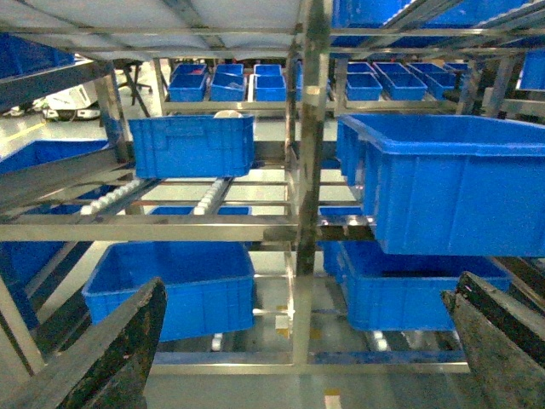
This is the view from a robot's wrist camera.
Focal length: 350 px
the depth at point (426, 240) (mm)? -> Roughly 510 mm.
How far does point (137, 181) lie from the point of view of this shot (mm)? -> About 946 mm from the camera.
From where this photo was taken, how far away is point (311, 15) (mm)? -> I'd say 500 mm.
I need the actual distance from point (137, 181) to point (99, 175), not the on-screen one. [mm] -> It comes to 277 mm.
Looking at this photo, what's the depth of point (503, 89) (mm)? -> It's roughly 1183 mm from the lens.
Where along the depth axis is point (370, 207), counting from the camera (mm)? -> 606 mm or so.
